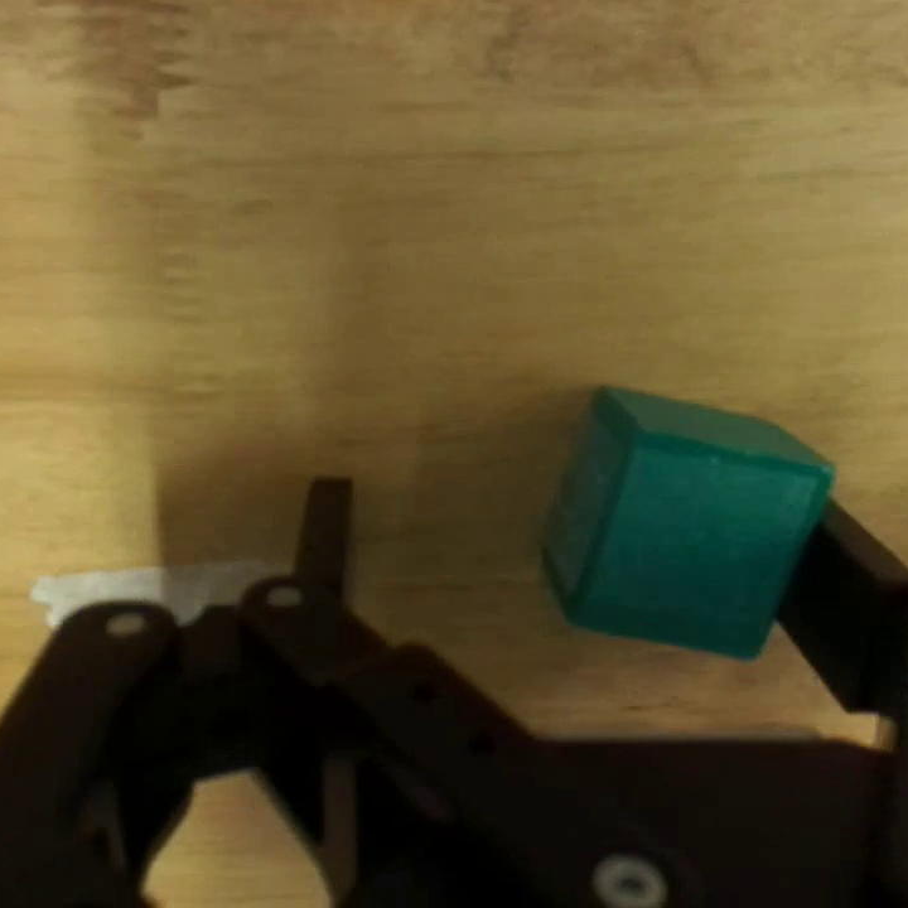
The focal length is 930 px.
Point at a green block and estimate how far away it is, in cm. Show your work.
Location: (690, 506)
Opposite edges: (558, 495), (798, 555)
Apparent size = √((798 - 558)² + (555 - 495)²) = 247 px
Actual size ≈ 3.9 cm
Distance = focal length × actual size / apparent size = 930 × 3.9 / 247 = 14.7 cm
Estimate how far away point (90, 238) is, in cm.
14.8
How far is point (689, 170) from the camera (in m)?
0.149
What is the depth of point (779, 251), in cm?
15.3
